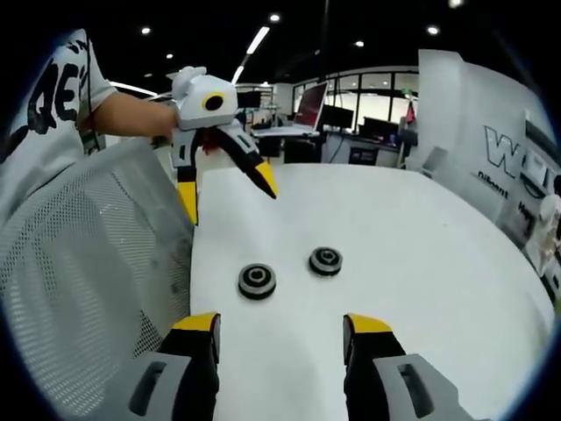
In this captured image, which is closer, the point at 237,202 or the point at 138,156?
the point at 138,156

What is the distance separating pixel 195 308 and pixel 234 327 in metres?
0.050

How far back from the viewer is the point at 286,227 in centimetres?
30.8

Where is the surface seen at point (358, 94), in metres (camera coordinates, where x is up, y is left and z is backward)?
(2.797, -1.660, -3.017)

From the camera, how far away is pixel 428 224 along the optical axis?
0.355 metres

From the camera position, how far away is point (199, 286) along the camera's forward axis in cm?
19.9

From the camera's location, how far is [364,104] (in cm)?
300.4

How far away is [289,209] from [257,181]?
14.0cm

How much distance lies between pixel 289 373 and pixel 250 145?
0.850 feet

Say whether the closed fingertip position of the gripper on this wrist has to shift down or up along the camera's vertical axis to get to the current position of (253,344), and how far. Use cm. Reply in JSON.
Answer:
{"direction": "down", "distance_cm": 5.3}

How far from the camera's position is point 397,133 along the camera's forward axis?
185.6 centimetres

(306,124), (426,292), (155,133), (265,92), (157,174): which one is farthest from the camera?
(265,92)

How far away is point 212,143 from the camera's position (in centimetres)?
23.3

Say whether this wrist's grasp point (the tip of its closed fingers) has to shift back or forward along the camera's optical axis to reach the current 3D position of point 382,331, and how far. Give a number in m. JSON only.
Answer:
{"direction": "back", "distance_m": 0.051}

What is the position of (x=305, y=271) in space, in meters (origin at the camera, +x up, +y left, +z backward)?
(-0.061, -0.030, -0.231)

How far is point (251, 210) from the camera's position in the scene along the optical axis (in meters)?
0.350

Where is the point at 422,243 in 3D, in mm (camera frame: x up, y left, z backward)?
(-39, -284, -293)

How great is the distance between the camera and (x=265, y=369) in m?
0.128

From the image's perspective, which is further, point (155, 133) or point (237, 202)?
point (237, 202)

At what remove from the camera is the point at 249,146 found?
222mm

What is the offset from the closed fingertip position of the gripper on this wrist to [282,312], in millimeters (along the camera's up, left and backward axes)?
(-32, 3, -56)

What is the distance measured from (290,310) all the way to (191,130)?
247 millimetres

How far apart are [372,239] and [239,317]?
244mm

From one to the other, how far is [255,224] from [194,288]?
15.2 cm

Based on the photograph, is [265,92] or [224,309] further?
[265,92]

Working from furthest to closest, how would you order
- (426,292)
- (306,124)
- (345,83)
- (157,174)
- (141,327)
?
(345,83), (306,124), (157,174), (426,292), (141,327)

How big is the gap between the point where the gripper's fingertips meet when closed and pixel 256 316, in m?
0.068
